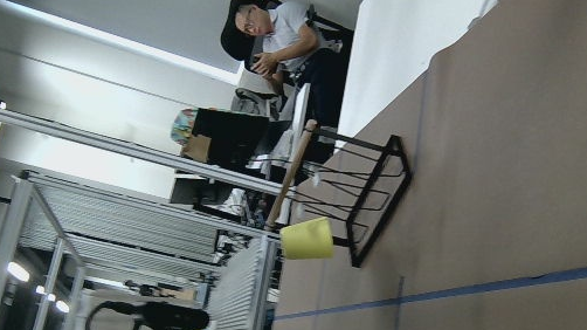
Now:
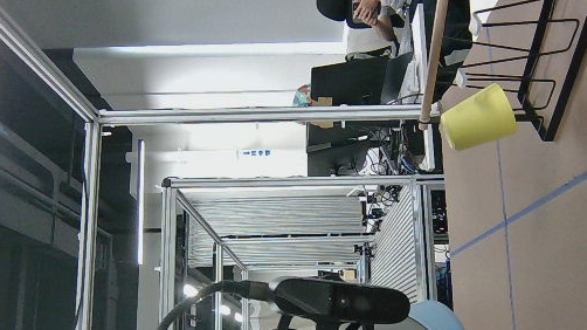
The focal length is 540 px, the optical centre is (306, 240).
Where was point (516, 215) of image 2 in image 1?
[324, 310]
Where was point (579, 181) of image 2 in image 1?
[365, 307]
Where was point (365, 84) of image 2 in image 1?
[244, 134]
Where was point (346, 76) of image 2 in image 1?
[228, 124]
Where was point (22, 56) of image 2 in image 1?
out of view
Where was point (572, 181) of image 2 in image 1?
[361, 304]
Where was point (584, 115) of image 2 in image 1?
[378, 261]
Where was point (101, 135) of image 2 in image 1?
out of view
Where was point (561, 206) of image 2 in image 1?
[352, 319]
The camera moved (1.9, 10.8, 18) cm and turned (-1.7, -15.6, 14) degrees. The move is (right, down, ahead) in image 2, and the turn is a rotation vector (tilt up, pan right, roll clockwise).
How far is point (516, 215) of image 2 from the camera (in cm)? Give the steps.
Same point in image 1: (324, 310)
Lens distortion: small
With the camera's turn undone = (324, 310) rotated by (1.7, 15.6, -14) degrees = (490, 272)
Parallax in y = 272 - 215 = 57 px
Pixels from centre = 272 - 240 = 32 px
Depth = (focal length × move down - pixels from centre × move ahead) / parallax = (540 × 10.8 - 32 × 18) / 57 = (5832 - 576) / 57 = 5256 / 57 = 92.2 cm
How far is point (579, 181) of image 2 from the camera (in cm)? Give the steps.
Same point in image 1: (365, 307)
Lens distortion: small
With the camera's turn undone = (365, 307) rotated by (1.7, 15.6, -14) degrees = (535, 259)
Parallax in y = 259 - 181 = 78 px
Pixels from centre = 259 - 240 = 19 px
Depth = (focal length × move down - pixels from centre × move ahead) / parallax = (540 × 10.8 - 19 × 18) / 78 = (5832 - 342) / 78 = 5490 / 78 = 70.4 cm
